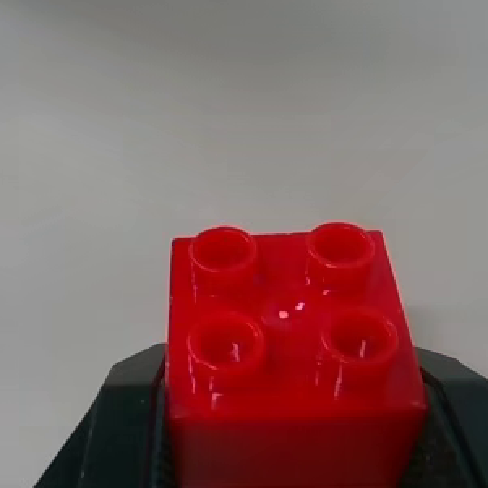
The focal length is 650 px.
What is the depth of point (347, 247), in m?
0.08
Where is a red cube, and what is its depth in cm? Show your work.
Pixel: (291, 380)
Edges: (167, 387), (420, 376)
Span in the image = √((420 − 167)² + (387 − 376)²) = 253 px
True span ≈ 2.9 cm
Depth = focal length × true span / span in the image = 650 × 2.9 / 253 = 7.5 cm
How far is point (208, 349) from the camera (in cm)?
7.6
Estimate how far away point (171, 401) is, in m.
0.07
